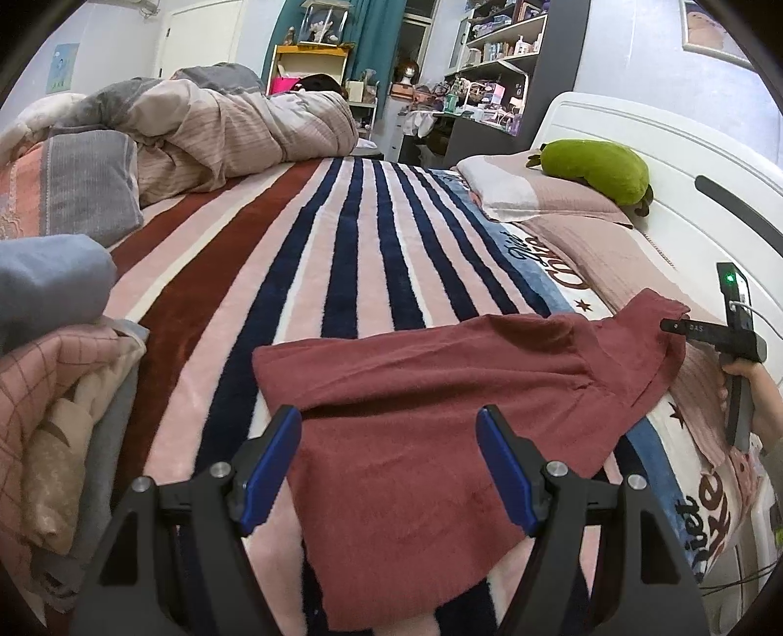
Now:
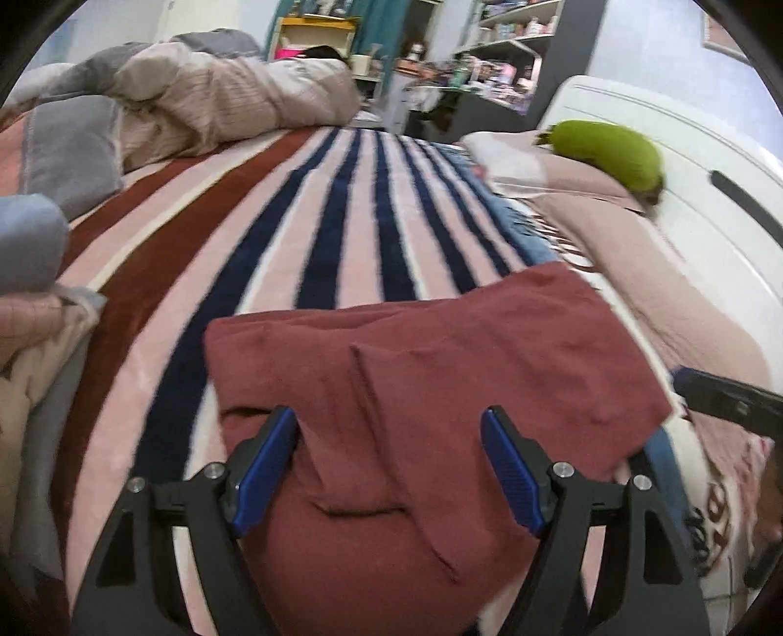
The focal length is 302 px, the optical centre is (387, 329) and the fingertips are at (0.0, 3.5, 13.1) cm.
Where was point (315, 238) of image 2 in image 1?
[332, 274]
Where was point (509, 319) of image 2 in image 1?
[503, 340]
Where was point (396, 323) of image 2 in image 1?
[409, 345]
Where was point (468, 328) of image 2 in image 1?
[469, 350]
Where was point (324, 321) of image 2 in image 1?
[354, 345]
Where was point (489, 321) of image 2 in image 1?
[486, 343]
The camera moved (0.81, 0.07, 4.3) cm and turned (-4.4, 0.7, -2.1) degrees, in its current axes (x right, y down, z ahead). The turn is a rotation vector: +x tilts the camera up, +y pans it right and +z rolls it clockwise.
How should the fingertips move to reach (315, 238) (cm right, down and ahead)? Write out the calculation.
In image 1: (332, 274)
Lens distortion: too large to triangulate
Depth ≈ 28.8 cm
Right of the camera ≈ -7.3 cm
Down from the camera ≈ -9.1 cm
Offset = (right, down, depth) - fingertips = (-7.3, -9.1, 28.8) - (0.0, 3.5, 13.1) = (-7.3, -12.6, 15.7) cm
Is that point where the fingertips would close? no
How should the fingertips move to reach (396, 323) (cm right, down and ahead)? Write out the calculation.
In image 1: (409, 345)
Lens distortion: small
Without the rotation = (409, 345) rotated by (4.4, -0.7, 2.1) degrees = (405, 323)
Parallax in x = 405 - 396 = 9 px, too small to triangulate
Depth ≈ 18.1 cm
Right of the camera = (x - centre x) * depth / focal length = (396 - 387) * 18.1 / 302 = 0.5 cm
Down from the camera = (y - centre y) * depth / focal length = (323 - 329) * 18.1 / 302 = -0.4 cm
Offset = (right, down, depth) - fingertips = (0.5, -0.4, 18.1) - (0.0, 3.5, 13.1) = (0.5, -3.9, 5.0) cm
Is that point where the fingertips would close? no
